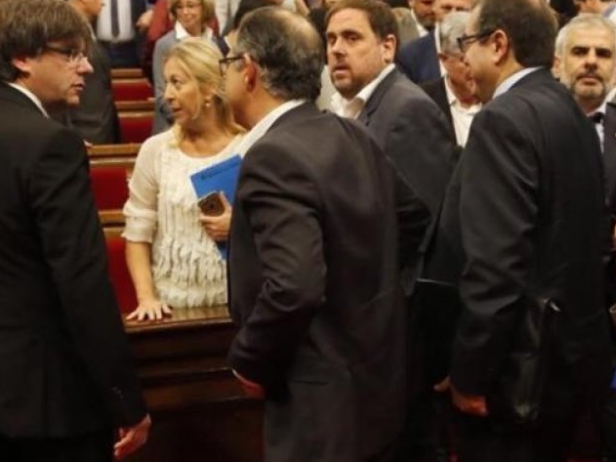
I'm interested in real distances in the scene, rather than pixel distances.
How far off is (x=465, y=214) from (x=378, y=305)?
0.29m

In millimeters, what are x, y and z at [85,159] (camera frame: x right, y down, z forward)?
(-437, -140, 2408)

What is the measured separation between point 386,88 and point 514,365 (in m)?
1.00

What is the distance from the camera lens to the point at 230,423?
329cm

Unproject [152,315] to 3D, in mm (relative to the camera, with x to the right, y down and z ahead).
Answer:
(-402, 221, 3156)

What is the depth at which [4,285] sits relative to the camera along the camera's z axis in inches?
94.7

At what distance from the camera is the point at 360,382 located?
7.64 feet

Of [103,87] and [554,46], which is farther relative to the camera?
[103,87]

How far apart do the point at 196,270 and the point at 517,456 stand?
1068mm

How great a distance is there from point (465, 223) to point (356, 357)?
1.25 feet

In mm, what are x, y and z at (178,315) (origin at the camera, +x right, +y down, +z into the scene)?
(-341, 222, 3193)

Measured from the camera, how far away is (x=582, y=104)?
3437 mm

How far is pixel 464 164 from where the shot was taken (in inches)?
100

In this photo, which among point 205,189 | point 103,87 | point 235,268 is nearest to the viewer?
point 235,268

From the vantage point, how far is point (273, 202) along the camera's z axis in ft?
7.33

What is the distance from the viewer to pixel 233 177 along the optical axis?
120 inches

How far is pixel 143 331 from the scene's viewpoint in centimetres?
307

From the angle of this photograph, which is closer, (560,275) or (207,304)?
(560,275)

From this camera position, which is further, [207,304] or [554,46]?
[207,304]

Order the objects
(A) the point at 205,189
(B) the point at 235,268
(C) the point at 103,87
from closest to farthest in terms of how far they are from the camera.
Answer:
(B) the point at 235,268 < (A) the point at 205,189 < (C) the point at 103,87

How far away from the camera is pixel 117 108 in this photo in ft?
24.3

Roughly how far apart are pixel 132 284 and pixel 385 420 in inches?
60.1

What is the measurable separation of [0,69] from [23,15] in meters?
0.12
